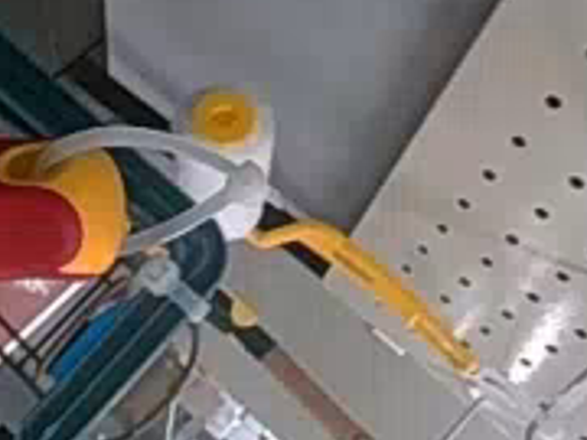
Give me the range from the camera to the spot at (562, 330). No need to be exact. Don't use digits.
Sixteen inches.
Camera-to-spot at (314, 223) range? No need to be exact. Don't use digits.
Thirteen inches.
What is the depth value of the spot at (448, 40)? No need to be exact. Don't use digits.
Fourteen inches.
